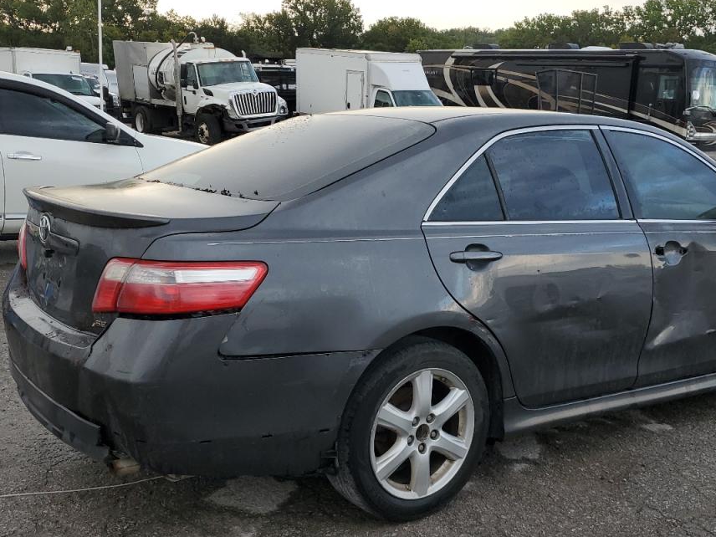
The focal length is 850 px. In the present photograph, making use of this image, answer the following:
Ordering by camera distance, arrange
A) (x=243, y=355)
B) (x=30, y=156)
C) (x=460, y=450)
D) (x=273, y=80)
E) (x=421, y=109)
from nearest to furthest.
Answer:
(x=243, y=355), (x=460, y=450), (x=421, y=109), (x=30, y=156), (x=273, y=80)

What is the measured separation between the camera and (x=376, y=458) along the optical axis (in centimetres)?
319

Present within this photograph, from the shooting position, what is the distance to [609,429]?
431 cm

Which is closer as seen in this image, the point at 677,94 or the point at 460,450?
the point at 460,450

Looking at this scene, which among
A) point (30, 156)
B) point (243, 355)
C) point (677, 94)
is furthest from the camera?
point (677, 94)

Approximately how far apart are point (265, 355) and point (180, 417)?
34 centimetres

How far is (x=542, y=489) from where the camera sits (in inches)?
142

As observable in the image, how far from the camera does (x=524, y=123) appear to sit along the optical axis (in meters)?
3.75

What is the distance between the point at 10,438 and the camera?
4.07 metres

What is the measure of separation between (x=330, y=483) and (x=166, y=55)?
84.7 ft

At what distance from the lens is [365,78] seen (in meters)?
23.7

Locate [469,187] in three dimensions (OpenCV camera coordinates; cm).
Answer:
(46, -33, 347)

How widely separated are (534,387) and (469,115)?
3.99ft

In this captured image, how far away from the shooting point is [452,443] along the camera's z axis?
3.31 meters

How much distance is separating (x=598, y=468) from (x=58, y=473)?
7.84 ft

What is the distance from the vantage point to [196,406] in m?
2.81

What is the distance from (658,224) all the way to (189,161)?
2.22 meters

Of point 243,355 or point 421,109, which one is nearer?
point 243,355

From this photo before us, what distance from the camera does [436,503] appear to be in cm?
331

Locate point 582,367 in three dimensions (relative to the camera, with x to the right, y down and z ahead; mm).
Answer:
(986, 435, 3672)

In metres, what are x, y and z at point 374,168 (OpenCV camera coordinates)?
(0.06, -0.38, 3.30)

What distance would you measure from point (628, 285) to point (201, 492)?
6.77 ft

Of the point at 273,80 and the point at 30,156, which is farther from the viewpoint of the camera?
the point at 273,80
